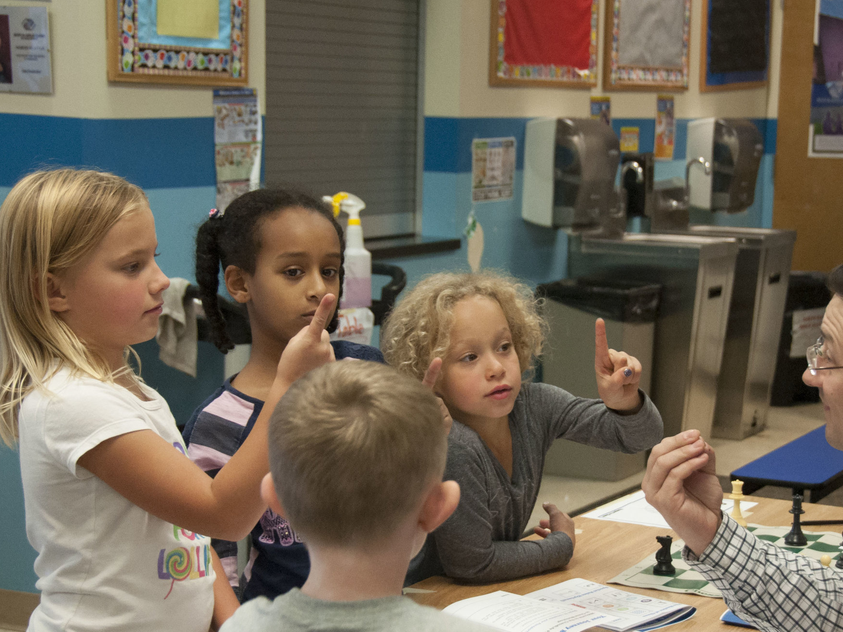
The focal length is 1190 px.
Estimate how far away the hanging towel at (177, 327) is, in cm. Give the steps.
Edges: (179, 277), (176, 369)
True span ≈ 27.9 cm
Apparent span = √((179 - 176)² + (369 - 277)²) = 92 px
Depth = focal length · true span / apparent span = 1190 · 27.9 / 92 = 360.9 cm
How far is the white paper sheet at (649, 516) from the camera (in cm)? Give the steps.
Edges: (584, 515), (756, 503)
True span ≈ 38.2 cm
Apparent span = √((756 - 584)² + (515 - 503)²) = 172 px
Depth = focal length · true span / apparent span = 1190 · 38.2 / 172 = 264.3 cm
